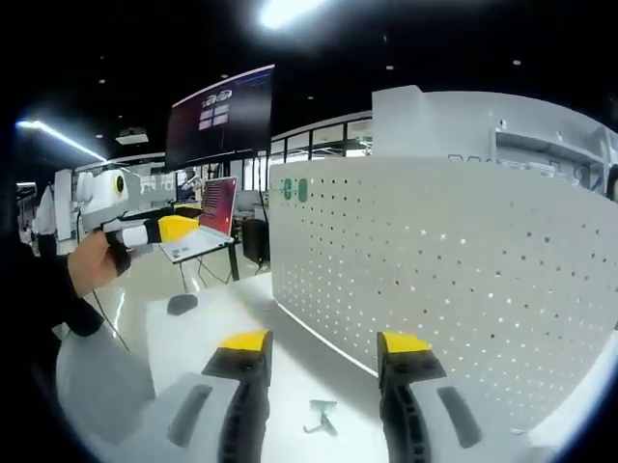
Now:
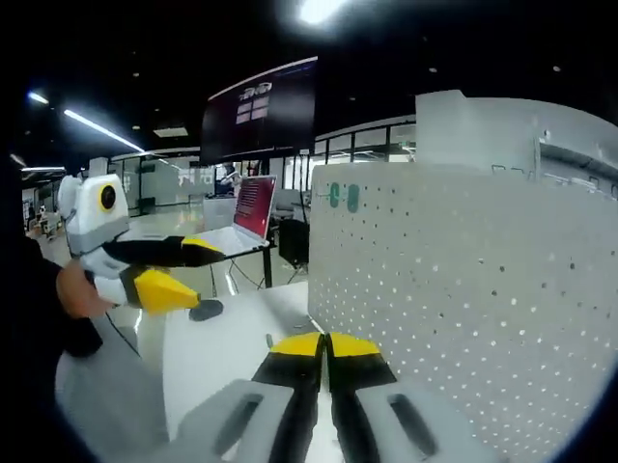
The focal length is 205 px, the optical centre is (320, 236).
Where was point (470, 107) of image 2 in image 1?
[427, 101]
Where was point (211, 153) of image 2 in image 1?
[176, 158]
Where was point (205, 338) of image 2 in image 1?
[184, 329]
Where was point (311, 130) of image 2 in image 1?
[268, 132]
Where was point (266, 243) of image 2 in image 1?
[231, 239]
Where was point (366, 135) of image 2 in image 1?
[323, 132]
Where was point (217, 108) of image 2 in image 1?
[181, 115]
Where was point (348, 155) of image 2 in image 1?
[306, 153]
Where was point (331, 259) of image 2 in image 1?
[288, 244]
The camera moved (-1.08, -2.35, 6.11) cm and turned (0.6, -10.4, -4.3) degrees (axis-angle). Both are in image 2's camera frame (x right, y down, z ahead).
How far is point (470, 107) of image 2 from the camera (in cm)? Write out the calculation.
In image 1: (427, 101)
Lens distortion: too large to triangulate
Estimated depth ≈ 167.0 cm
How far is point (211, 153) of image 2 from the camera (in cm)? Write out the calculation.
In image 1: (176, 158)
Lens distortion: too large to triangulate
Estimated depth ≈ 73.5 cm
